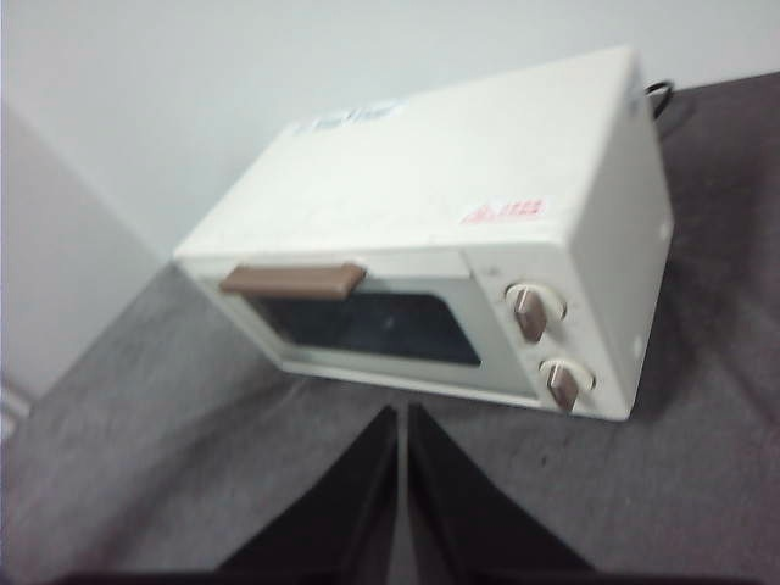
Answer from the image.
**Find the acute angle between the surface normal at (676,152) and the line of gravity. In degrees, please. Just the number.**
0

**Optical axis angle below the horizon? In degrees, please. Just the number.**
37

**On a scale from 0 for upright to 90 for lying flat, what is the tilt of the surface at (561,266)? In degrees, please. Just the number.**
1

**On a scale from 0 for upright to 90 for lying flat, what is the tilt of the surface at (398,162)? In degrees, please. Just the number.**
89

